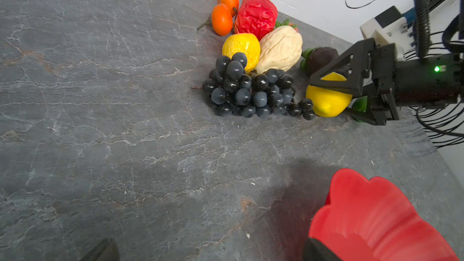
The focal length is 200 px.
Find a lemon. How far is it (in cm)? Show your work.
Position in the image: (242, 42)
Edge pixels: (228, 37), (258, 59)
Apparent span = √((258 − 228)² + (59 − 37)²) = 37 px
Physical span ≈ 5.3 cm
Distance = focal length × physical span / apparent span = 200 × 5.3 / 37 = 28.6 cm
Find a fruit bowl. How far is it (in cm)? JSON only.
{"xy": [369, 225], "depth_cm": 26.5}
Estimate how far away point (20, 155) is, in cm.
15.7
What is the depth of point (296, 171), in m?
0.275
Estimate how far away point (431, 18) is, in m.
0.607
